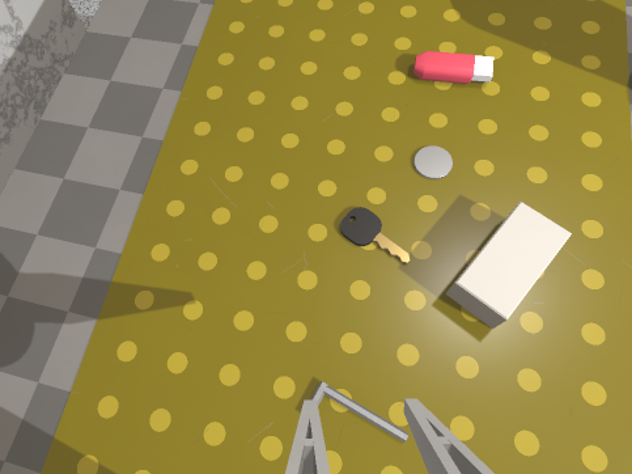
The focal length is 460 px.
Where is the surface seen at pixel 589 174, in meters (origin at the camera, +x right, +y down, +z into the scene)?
(0.162, -0.037, 0.290)

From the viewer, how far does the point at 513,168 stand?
0.293 meters

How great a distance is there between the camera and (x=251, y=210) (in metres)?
0.285

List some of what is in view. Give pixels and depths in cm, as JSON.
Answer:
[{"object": "hex key", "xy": [359, 410], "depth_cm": 23.4}, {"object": "coin", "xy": [433, 163], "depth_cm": 29.3}, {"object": "block", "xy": [508, 265], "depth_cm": 24.5}, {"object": "plug", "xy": [453, 67], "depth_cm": 30.9}]

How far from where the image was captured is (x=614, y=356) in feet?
0.812

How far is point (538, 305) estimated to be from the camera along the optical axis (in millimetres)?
259

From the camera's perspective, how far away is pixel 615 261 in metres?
0.268

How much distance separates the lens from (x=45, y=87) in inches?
24.69

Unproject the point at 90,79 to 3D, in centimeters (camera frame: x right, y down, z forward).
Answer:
(-16.7, -11.6, 33.1)

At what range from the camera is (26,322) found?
260 mm

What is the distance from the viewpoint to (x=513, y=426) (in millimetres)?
235

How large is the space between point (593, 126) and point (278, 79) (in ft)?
0.670

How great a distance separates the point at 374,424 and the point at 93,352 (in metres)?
0.160

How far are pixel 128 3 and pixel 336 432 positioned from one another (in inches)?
13.78
